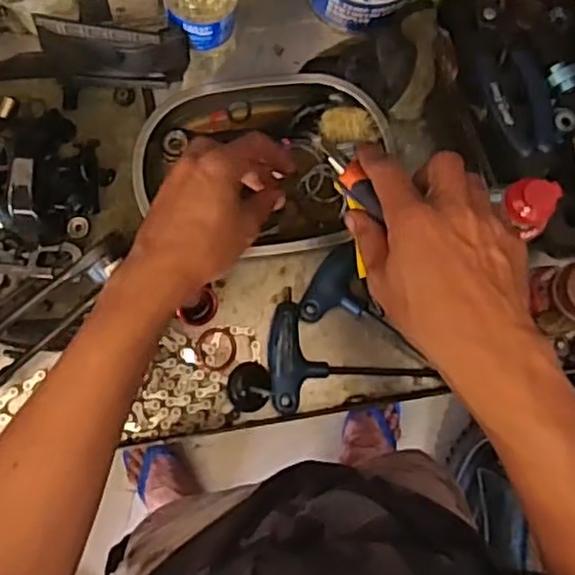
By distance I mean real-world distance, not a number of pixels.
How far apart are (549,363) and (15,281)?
0.40 metres

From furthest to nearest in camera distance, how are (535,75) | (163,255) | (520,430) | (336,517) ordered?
(535,75)
(336,517)
(163,255)
(520,430)

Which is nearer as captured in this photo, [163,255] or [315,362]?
[163,255]

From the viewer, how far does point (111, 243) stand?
535 mm

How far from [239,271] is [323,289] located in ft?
0.25

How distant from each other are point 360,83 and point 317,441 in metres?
0.94

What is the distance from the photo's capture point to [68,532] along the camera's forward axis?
0.39m

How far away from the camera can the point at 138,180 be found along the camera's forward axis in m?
0.56

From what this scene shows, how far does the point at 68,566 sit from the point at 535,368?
0.905 ft

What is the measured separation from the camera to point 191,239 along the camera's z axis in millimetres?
437

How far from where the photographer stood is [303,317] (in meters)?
0.57

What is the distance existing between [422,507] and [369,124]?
31.5 centimetres

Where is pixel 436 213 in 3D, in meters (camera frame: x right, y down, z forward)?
(0.087, -0.045, 0.407)

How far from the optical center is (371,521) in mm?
513

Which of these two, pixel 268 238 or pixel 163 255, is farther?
pixel 268 238

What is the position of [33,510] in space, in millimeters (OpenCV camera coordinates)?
(-136, 118, 372)

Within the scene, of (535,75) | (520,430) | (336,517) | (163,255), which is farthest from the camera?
(535,75)

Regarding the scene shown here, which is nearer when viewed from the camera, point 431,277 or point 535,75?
point 431,277

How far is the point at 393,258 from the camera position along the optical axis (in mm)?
411

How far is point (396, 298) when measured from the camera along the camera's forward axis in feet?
1.34

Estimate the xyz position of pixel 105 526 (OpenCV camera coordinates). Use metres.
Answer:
(-0.348, 0.447, 1.341)

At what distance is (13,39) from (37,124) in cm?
9.0

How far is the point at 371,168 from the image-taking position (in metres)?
0.44
